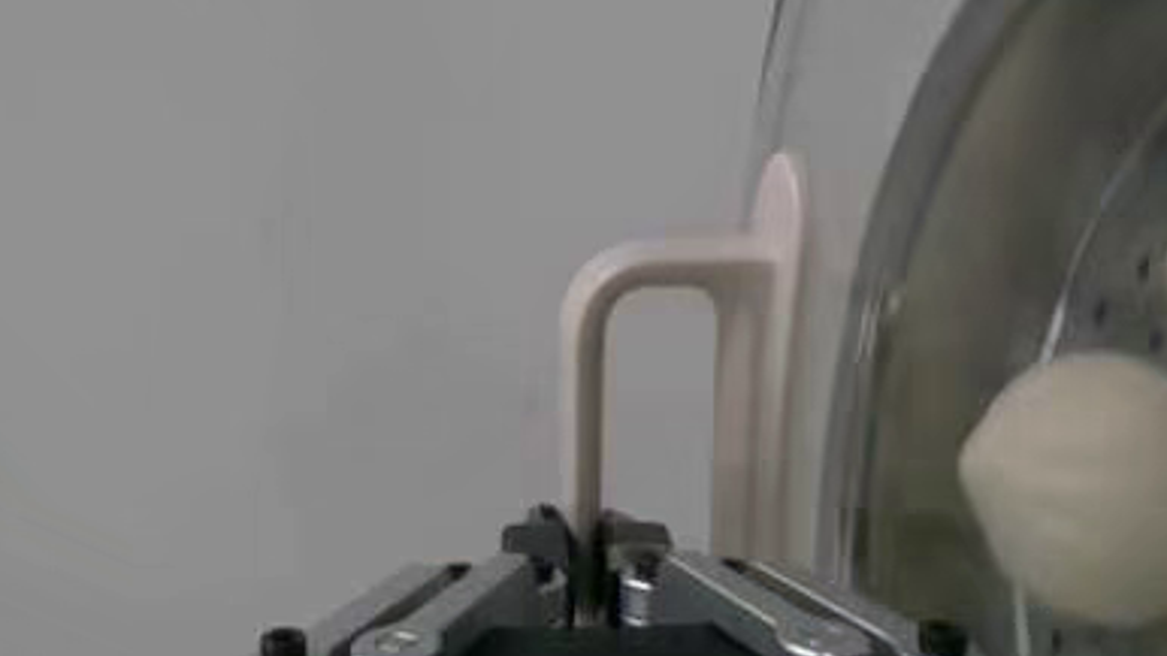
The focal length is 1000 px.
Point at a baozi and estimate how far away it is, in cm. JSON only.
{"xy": [1098, 485], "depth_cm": 26.2}
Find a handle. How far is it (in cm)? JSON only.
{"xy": [642, 328], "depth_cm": 55.8}
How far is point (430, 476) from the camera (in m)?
0.569
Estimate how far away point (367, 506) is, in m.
0.572
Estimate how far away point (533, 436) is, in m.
0.564
